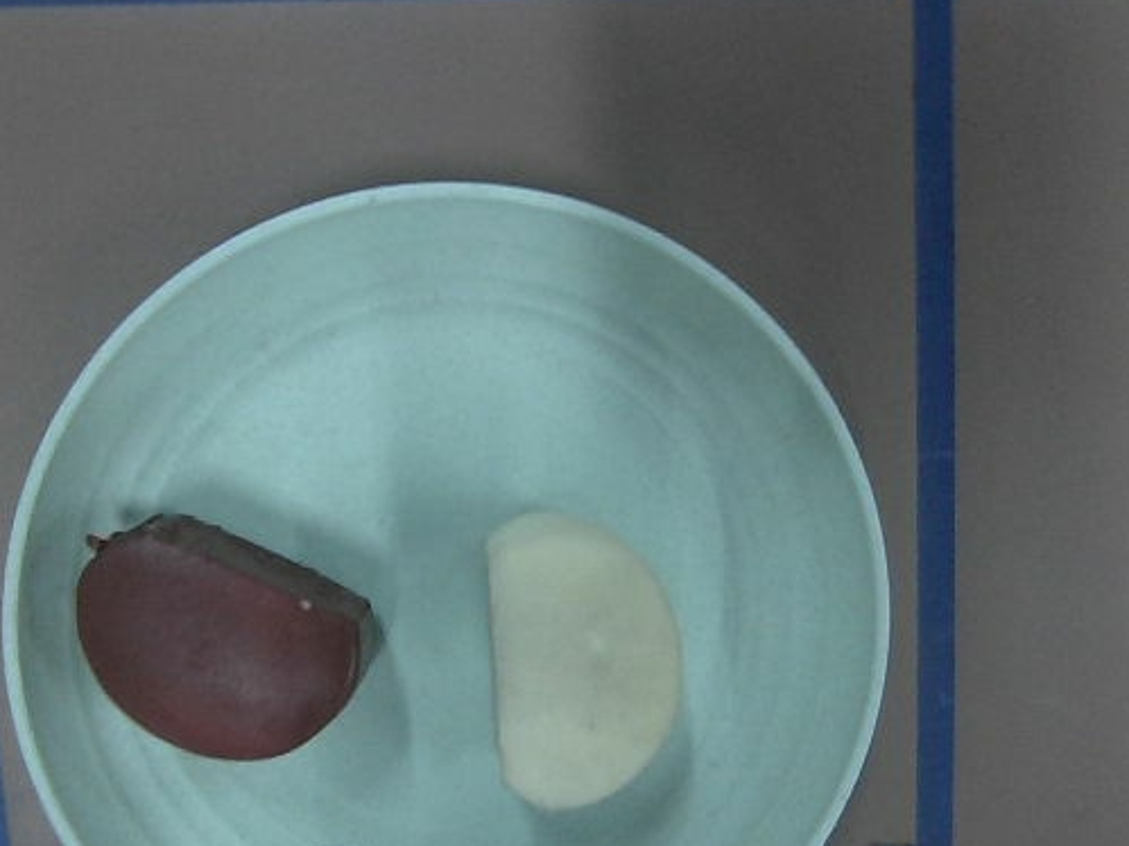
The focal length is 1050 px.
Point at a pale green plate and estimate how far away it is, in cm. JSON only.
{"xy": [401, 367], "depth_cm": 24.9}
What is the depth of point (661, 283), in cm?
23.7
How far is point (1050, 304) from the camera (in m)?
0.265
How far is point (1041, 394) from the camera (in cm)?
26.7
